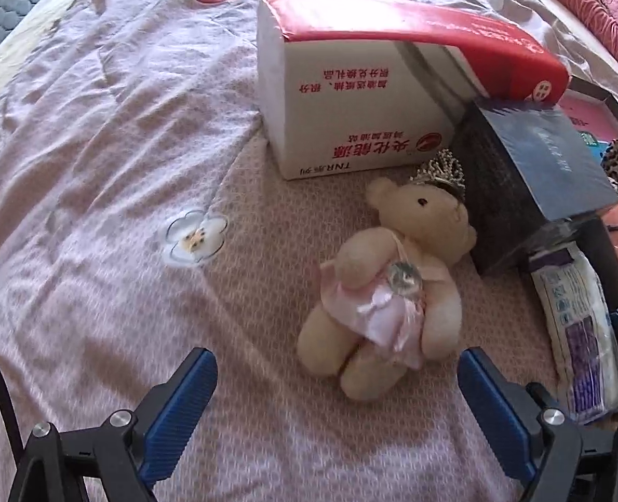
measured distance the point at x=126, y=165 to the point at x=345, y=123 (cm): 13
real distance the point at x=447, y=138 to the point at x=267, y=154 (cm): 10
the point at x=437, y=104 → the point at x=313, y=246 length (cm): 9
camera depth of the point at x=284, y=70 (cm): 11
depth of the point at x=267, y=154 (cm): 17
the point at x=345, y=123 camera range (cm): 14
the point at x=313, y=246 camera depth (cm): 15
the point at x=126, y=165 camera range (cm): 16
